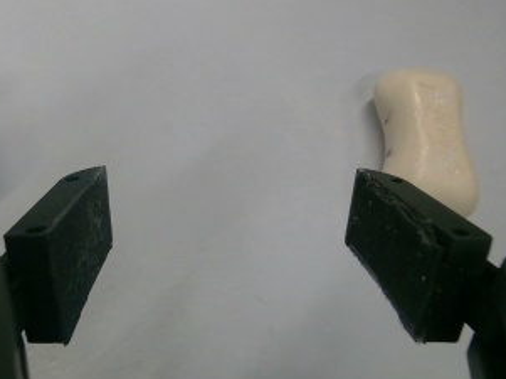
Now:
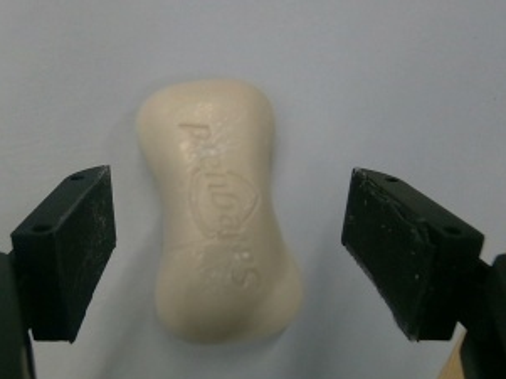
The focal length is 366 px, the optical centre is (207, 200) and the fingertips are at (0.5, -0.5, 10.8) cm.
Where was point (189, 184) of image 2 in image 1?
[422, 114]
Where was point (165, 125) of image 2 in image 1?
[407, 82]
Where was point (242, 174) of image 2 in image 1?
[453, 116]
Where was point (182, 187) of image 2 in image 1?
[417, 114]
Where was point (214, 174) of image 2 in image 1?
[437, 112]
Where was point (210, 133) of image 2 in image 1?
[435, 92]
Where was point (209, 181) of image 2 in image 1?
[434, 115]
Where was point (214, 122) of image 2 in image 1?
[438, 86]
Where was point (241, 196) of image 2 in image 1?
[452, 127]
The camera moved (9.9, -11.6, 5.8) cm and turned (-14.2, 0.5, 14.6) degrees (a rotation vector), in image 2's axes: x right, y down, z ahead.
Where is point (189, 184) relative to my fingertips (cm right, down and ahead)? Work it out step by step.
In image 1: (422, 114)
Lens distortion: small
Without the rotation = (422, 114) rotated by (14.2, -0.5, -14.6) degrees = (399, -48)
Parallax in y = -48 - 184 = -232 px
Pixels from centre = -48 - 200 = -248 px
Depth = (focal length * move down - pixels from centre * move ahead) / parallax = (366 * (-11.6) - (-248) * 5.8) / (-232) = (-4245.6 - (-1438.4)) / (-232) = -2807.2 / (-232) = 12.1 cm
Right of the camera = (x - centre x) * depth / focal length = (189 - 207) * 12.1 / 366 = -0.6 cm
Down from the camera = (y - centre y) * depth / focal length = (184 - 200) * 12.1 / 366 = -0.5 cm
From the fingertips = (right, down, depth) - fingertips = (-0.6, -0.5, 12.1) - (0.5, -0.5, 10.8) = (-1.1, 0.0, 1.3) cm
Is that point where the fingertips would close? maybe
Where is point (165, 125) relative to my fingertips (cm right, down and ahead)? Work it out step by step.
In image 1: (407, 82)
Lens distortion: small
Without the rotation = (407, 82) rotated by (14.2, -0.5, -14.6) degrees = (377, -84)
Parallax in x = 377 - 165 = 212 px
Pixels from centre = 377 - 207 = 170 px
Depth = (focal length * move right - pixels from centre * move ahead) / parallax = (366 * 9.9 - 170 * 5.8) / 212 = (3623.4 - 986) / 212 = 2637.4 / 212 = 12.4 cm
Right of the camera = (x - centre x) * depth / focal length = (165 - 207) * 12.4 / 366 = -1.4 cm
Down from the camera = (y - centre y) * depth / focal length = (125 - 200) * 12.4 / 366 = -2.5 cm
From the fingertips = (right, down, depth) - fingertips = (-1.4, -2.5, 12.4) - (0.5, -0.5, 10.8) = (-1.9, -2.0, 1.6) cm
Is that point where the fingertips would close? no
